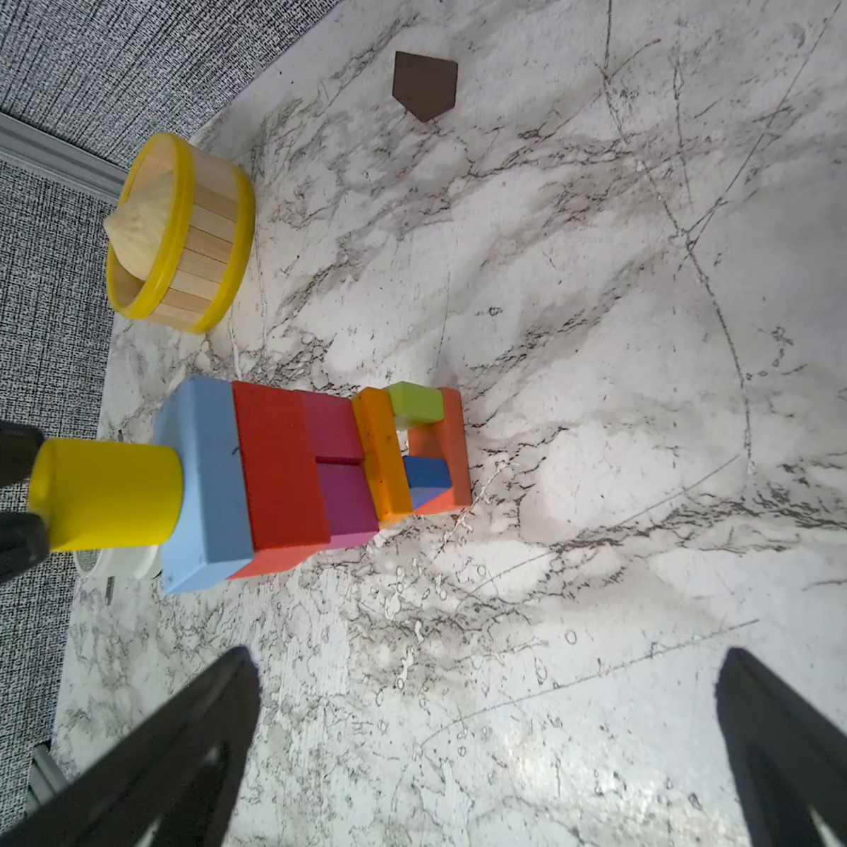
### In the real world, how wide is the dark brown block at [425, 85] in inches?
1.5 inches

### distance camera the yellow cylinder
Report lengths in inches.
5.2 inches

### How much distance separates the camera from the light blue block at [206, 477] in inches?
5.7 inches

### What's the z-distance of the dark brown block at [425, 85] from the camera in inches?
11.5 inches

